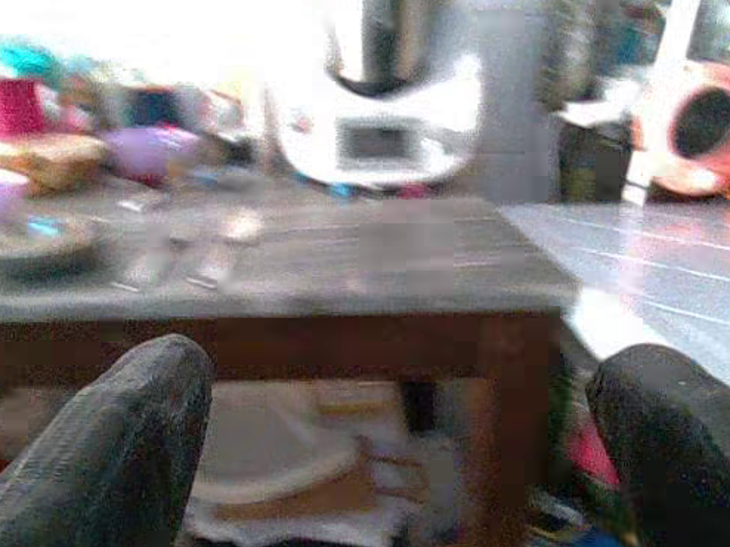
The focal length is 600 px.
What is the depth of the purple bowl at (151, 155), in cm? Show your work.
Physical size: about 11.5 cm
Endpoints: (111, 155), (191, 155)
Size in pixels = 191 - 111 = 80 px
Depth = focal length * physical size / size in pixels = 600 * 11.5 / 80 = 86.2 cm
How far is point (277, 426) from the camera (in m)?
1.016
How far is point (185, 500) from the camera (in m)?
0.090
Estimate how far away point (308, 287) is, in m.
0.475
